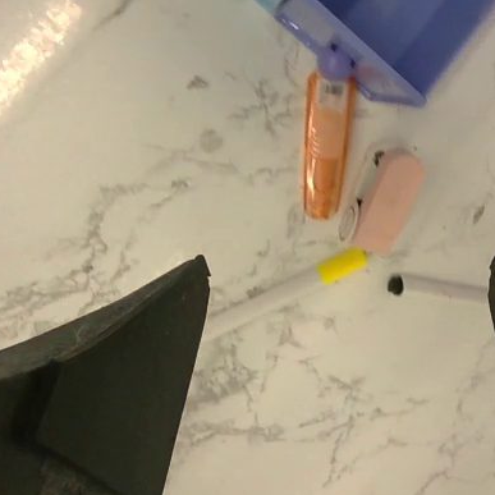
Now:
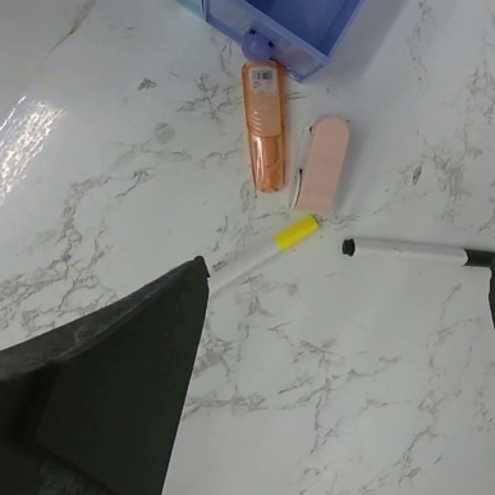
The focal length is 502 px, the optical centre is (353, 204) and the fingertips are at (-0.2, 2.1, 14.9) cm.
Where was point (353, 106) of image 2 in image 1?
[423, 133]
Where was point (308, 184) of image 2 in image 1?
[371, 223]
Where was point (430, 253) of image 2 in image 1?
[479, 300]
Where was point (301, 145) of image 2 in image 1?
[362, 172]
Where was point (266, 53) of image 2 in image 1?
[346, 73]
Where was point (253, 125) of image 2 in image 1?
[311, 144]
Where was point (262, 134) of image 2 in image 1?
[320, 156]
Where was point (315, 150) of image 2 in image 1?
[383, 188]
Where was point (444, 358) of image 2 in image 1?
[472, 404]
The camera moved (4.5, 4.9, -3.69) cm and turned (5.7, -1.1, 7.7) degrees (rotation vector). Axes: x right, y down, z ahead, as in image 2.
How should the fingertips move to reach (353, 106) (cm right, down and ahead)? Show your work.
In image 1: (423, 133)
Lens distortion: small
Without the rotation = (423, 133) rotated by (-5.7, 1.1, -7.7) degrees = (425, 174)
Shift in x = 425 - 353 = 72 px
Pixels from centre = 425 - 353 = 72 px
Depth = (focal length * move right - pixels from centre * move ahead) / shift = (502 * 4.5 - 72 * (-3.69)) / 72 = (2259 - (-265.68)) / 72 = 2524.68 / 72 = 35.1 cm
Right of the camera = (x - centre x) * depth / focal length = (353 - 353) * 35.1 / 502 = 0.0 cm
Down from the camera = (y - centre y) * depth / focal length = (106 - 204) * 35.1 / 502 = -6.9 cm
From the fingertips = (right, down, depth) - fingertips = (0.0, -6.9, 35.1) - (-0.2, 2.1, 14.9) = (0.2, -9.0, 20.2) cm
Is that point where the fingertips would close? no
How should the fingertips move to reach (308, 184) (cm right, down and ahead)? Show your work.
In image 1: (371, 223)
Lens distortion: small
Without the rotation = (371, 223) rotated by (-5.7, 1.1, -7.7) degrees = (387, 270)
Shift in y = 270 - 184 = 86 px
Pixels from centre = 270 - 204 = 66 px
Depth = (focal length * move down - pixels from centre * move ahead) / shift = (502 * 4.9 - 66 * (-3.69)) / 86 = (2459.8 - (-243.54)) / 86 = 2703.34 / 86 = 31.4 cm
Right of the camera = (x - centre x) * depth / focal length = (308 - 353) * 31.4 / 502 = -2.8 cm
Down from the camera = (y - centre y) * depth / focal length = (184 - 204) * 31.4 / 502 = -1.3 cm
From the fingertips = (right, down, depth) - fingertips = (-2.8, -1.3, 31.4) - (-0.2, 2.1, 14.9) = (-2.6, -3.4, 16.5) cm
Is that point where the fingertips would close? no
